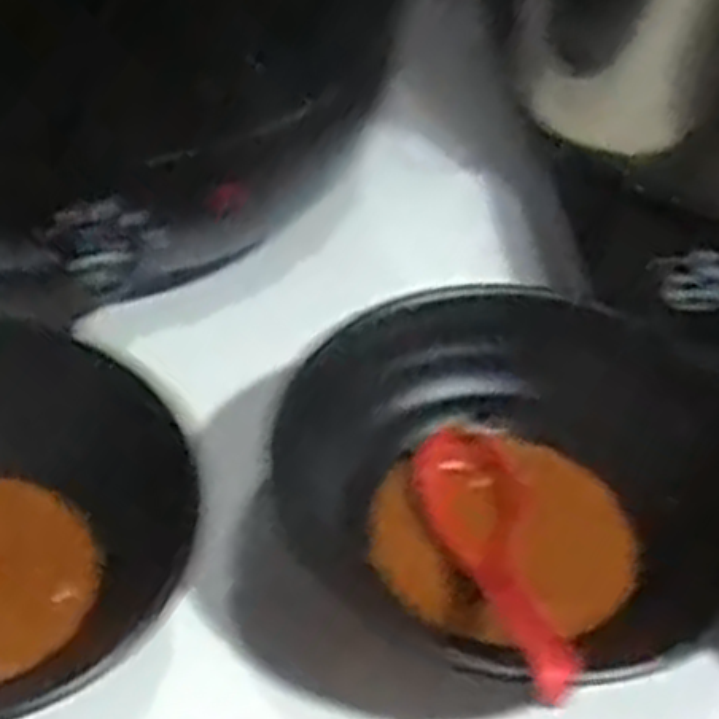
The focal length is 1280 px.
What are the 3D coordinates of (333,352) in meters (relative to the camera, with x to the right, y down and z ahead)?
(-0.013, -0.003, 0.578)

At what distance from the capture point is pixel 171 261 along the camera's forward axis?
596mm

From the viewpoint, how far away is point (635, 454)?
0.566m

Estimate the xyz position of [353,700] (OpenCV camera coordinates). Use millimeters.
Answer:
(-2, 136, 501)

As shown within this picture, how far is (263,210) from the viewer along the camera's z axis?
60.9 cm

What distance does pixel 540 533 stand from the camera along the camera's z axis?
0.563m

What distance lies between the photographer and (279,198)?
2.016ft

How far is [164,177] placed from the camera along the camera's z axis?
578 millimetres

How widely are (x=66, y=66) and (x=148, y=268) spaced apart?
9.9 cm

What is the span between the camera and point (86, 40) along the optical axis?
1.769ft

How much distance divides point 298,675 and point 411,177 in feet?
1.161

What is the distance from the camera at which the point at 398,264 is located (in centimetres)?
78.8

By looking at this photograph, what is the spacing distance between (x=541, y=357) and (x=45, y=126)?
240mm

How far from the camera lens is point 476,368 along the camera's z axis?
575 millimetres

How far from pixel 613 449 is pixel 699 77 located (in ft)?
0.965

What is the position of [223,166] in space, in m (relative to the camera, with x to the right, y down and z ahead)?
(-0.063, -0.087, 0.587)
